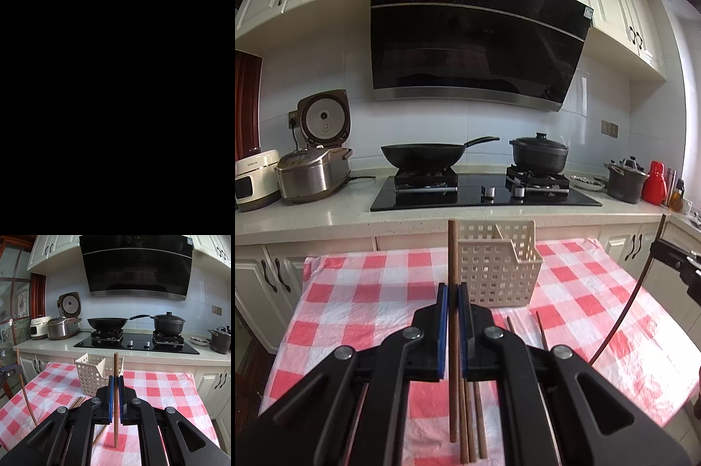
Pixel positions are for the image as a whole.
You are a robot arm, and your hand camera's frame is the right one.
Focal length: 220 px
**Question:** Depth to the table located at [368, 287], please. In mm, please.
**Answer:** 426 millimeters

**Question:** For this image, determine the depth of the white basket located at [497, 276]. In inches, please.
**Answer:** 14.2 inches

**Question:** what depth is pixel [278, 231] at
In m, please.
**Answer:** 0.442 meters

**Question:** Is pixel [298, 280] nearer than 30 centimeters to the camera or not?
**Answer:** no

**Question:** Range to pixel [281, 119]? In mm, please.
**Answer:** 730 millimeters

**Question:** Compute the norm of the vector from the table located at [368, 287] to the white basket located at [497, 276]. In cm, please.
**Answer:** 27.1 centimeters

